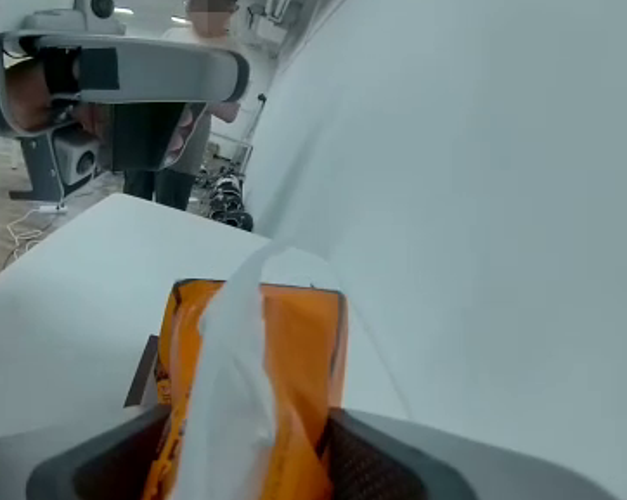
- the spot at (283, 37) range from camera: 505.5 cm
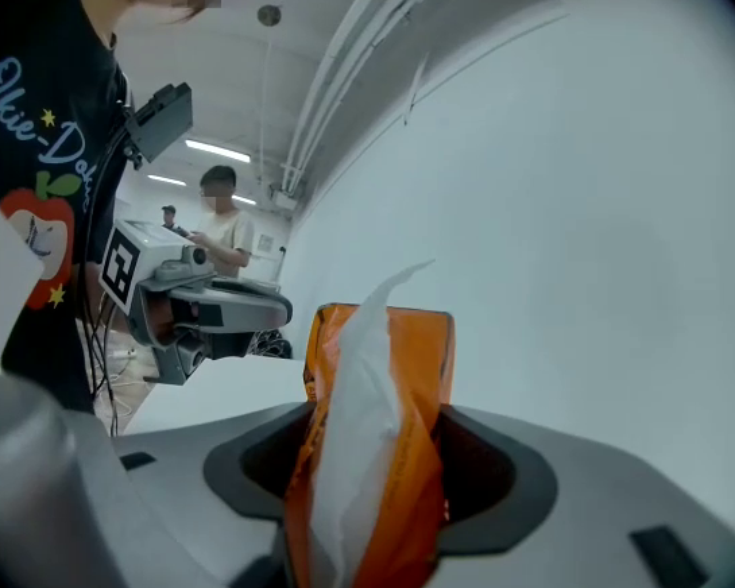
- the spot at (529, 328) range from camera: 30.6 cm
